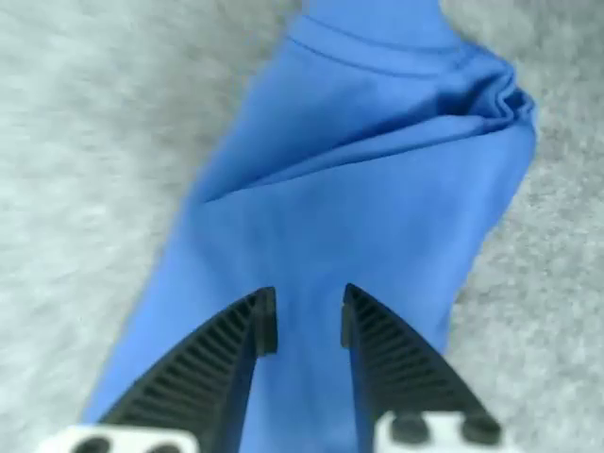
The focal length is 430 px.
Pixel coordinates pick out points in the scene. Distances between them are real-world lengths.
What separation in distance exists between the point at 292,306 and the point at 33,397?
13.1 centimetres

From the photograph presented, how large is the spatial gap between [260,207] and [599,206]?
0.421 feet

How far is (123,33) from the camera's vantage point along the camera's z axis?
0.174 meters

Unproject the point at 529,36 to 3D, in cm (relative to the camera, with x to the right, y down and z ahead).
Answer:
(8.3, -7.0, 15.5)

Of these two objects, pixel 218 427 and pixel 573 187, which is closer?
pixel 218 427

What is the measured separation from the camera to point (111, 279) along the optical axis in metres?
0.186

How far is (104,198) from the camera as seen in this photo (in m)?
0.182

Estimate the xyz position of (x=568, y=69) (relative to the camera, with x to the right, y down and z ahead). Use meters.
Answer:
(0.097, -0.058, 0.155)

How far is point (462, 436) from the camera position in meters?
0.073

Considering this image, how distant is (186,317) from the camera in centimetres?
18.4

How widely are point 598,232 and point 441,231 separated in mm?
58

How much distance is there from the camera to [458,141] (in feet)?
0.513

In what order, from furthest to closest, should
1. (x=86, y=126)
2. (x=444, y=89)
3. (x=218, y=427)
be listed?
(x=86, y=126), (x=444, y=89), (x=218, y=427)

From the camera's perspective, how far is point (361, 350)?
0.332ft

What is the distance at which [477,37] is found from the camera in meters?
0.157

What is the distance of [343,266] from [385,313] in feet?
0.180

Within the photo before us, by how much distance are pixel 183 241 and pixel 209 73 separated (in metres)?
0.069

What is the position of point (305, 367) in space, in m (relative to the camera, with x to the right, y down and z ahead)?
(0.002, 0.059, 0.180)

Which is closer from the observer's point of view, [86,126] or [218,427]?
[218,427]

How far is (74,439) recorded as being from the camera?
72 mm

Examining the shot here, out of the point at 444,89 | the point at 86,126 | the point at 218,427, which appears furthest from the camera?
the point at 86,126

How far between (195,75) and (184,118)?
0.018 metres
